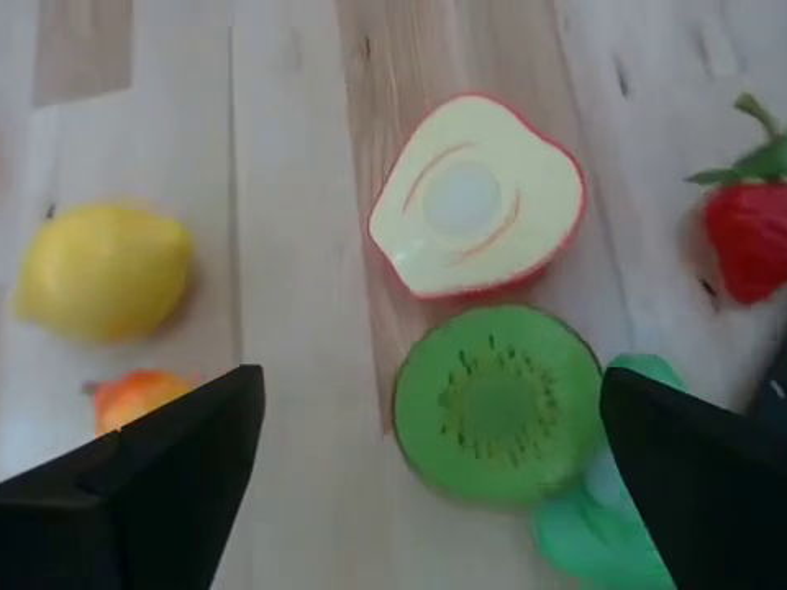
Operator: A pointer held at the strawberry @ (779, 212) should indicate the yellow lemon. Which way in the image does it aim horizontally, right or left?
A. right B. left
Robot: B.
Operator: Panning which way, left or right, would carry the strawberry @ (779, 212) out of view before it ever reaches the centre?
A. right B. left
Robot: B.
